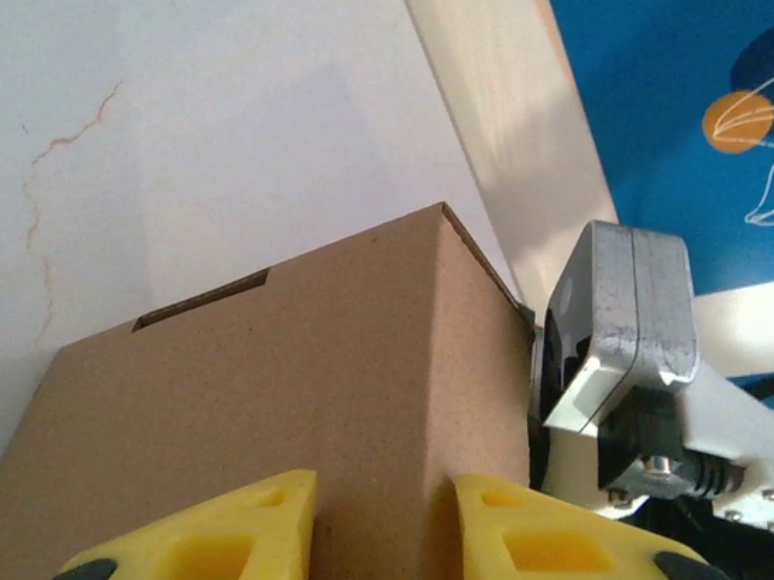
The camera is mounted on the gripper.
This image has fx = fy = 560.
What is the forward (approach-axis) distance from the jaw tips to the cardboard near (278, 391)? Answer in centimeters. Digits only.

2.9

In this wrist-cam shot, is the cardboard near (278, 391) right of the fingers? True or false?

False.

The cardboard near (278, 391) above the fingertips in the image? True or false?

True.

